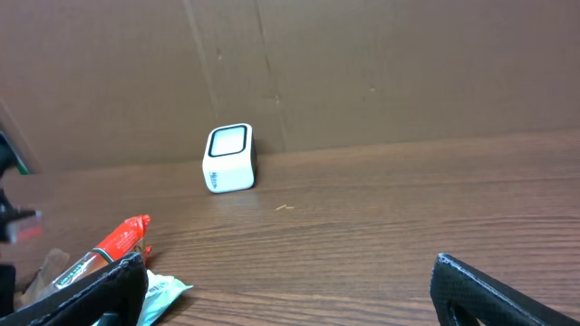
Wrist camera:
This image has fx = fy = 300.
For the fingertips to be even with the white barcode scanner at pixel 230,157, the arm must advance 16.1 inches.
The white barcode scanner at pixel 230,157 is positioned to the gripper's left.
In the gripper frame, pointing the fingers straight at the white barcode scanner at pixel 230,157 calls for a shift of 4.1 inches left and 5.5 inches down.
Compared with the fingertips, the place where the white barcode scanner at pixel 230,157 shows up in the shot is higher.
